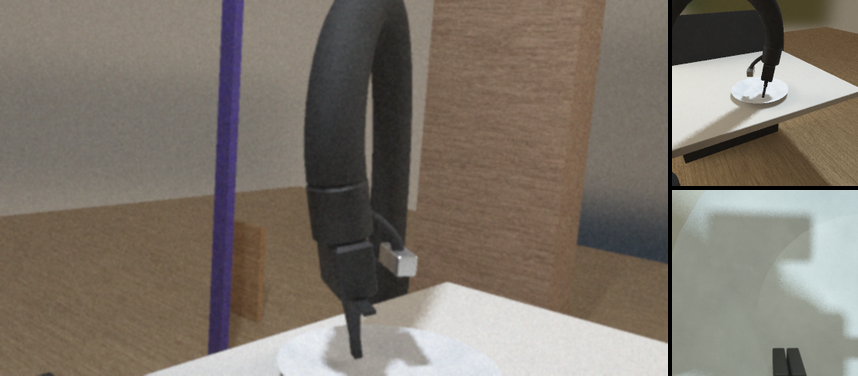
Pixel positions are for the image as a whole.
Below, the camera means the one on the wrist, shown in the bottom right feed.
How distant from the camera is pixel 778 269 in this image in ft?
0.348

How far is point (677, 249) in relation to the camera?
0.293 feet

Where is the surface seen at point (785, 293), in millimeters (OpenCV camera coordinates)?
(13, 7, 106)

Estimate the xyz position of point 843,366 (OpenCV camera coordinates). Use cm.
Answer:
(5.0, 5.4, 10.3)

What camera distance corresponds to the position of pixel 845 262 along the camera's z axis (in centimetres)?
10.3

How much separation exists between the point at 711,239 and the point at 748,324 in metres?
0.057

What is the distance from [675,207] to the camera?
11.5cm

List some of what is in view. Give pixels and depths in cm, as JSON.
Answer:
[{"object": "plate", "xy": [781, 284], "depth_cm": 10.6}]

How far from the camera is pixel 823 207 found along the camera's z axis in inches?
4.00

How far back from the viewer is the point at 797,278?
105 mm

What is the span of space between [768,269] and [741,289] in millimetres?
21

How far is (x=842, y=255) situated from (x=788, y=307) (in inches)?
1.93

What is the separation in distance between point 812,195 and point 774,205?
2.5 cm

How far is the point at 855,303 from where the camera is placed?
4.05 inches

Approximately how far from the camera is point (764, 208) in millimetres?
98
